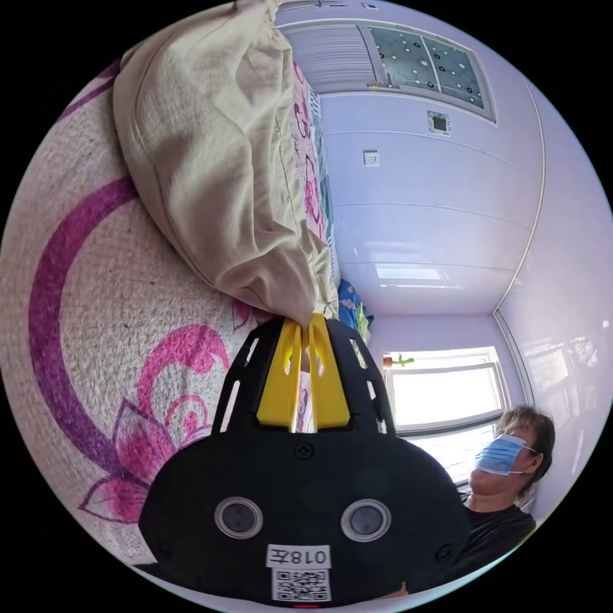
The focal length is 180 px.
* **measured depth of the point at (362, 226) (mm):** 1308
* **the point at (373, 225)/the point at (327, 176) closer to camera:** point at (327, 176)
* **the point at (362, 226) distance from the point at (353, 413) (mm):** 1499
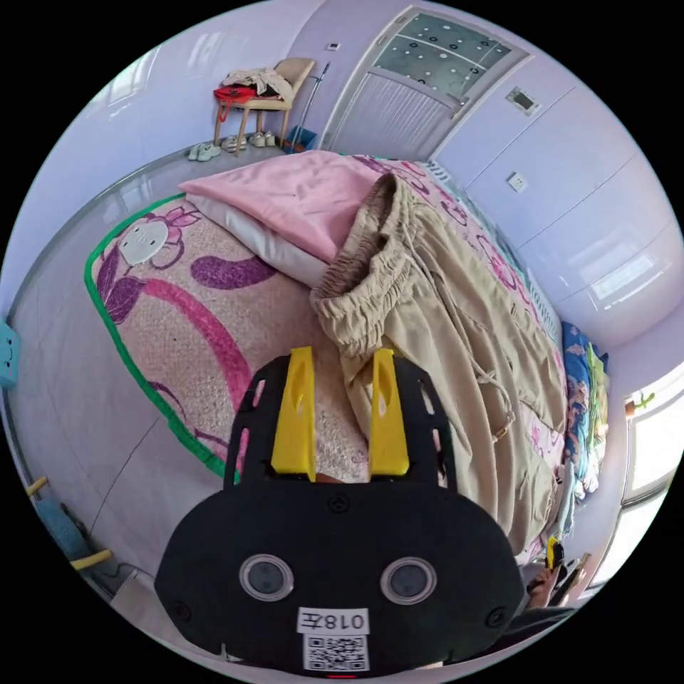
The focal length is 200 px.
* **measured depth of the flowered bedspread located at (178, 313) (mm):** 137
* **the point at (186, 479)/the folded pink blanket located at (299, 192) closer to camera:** point at (186, 479)
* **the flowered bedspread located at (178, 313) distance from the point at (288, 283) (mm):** 107
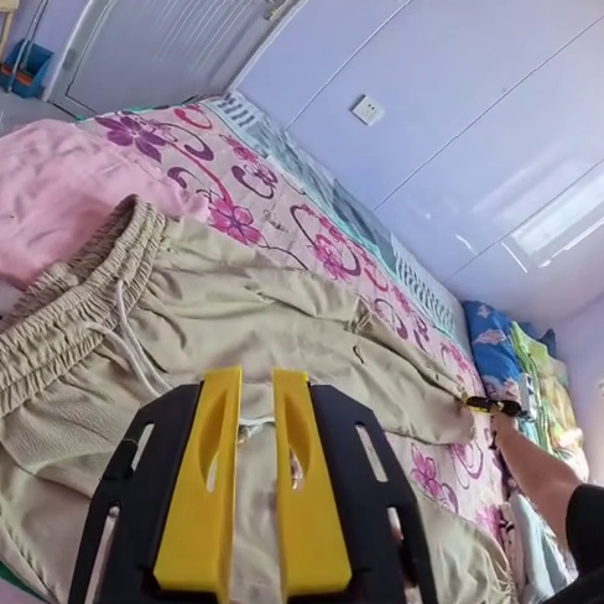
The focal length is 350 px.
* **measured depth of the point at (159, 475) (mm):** 71
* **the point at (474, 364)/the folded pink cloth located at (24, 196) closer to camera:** folded pink cloth located at (24, 196)
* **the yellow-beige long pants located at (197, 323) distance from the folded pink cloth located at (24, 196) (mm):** 242
